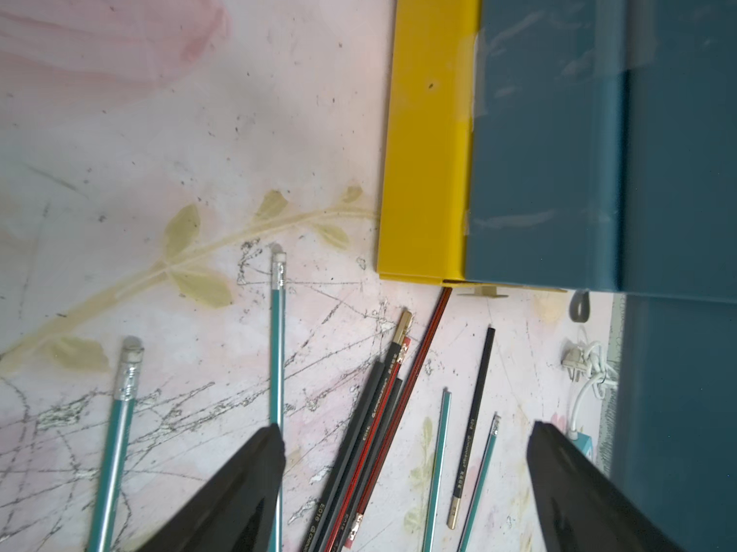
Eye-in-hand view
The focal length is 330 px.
Measured from the camera, the black pencil at <489, 336> is 0.351 m away.
With respect to the fingers, the black pencil at <489, 336> is located on the right.
